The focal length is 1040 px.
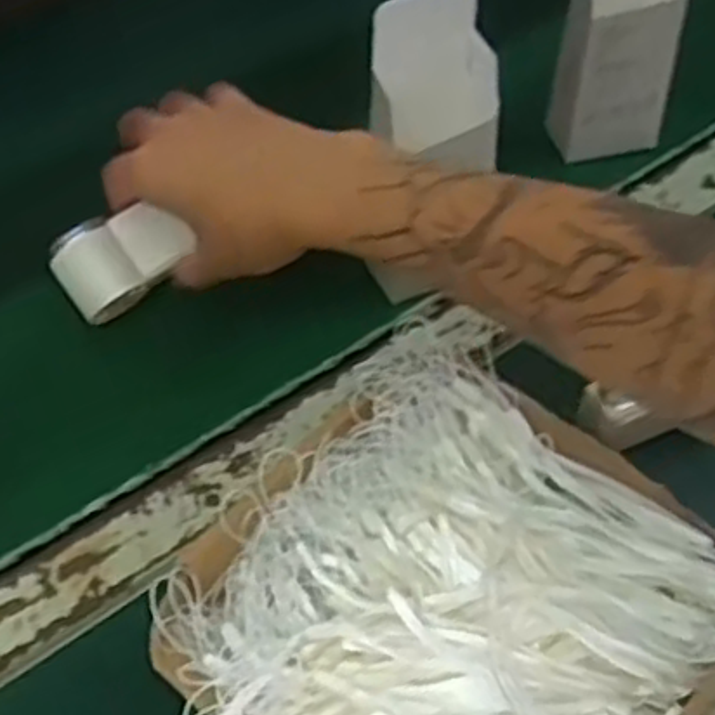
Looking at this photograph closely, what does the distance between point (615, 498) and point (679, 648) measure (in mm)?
74

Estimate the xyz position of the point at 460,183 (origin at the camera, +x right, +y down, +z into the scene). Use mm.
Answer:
(41, -69, 421)

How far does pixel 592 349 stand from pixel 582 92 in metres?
0.29

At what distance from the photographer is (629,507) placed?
45.1cm

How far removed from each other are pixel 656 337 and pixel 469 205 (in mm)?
95

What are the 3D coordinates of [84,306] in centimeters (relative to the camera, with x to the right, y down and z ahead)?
(-14.3, -2.6, 54.8)

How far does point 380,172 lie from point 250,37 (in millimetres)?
582

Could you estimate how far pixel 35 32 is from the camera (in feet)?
3.06

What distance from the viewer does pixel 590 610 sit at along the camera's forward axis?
0.41 metres

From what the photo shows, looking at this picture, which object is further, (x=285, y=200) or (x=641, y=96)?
(x=641, y=96)

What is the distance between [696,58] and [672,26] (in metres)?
0.79

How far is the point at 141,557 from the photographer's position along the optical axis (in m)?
0.47

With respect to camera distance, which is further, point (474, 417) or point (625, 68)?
point (625, 68)

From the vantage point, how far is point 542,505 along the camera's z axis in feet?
1.48

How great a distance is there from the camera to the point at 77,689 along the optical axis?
1.415ft

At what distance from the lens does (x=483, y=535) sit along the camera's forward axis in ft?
1.44

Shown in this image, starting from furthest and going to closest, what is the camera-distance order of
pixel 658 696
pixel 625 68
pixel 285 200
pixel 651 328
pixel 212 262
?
pixel 625 68, pixel 212 262, pixel 285 200, pixel 658 696, pixel 651 328

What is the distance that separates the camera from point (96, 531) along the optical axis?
48.4 centimetres

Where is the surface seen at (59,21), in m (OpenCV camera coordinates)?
(-0.261, -0.293, 0.940)

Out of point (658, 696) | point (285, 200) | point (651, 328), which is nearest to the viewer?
point (651, 328)

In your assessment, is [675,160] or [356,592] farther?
[675,160]

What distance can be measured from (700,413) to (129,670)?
0.837 ft

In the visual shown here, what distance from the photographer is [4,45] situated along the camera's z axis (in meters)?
0.94
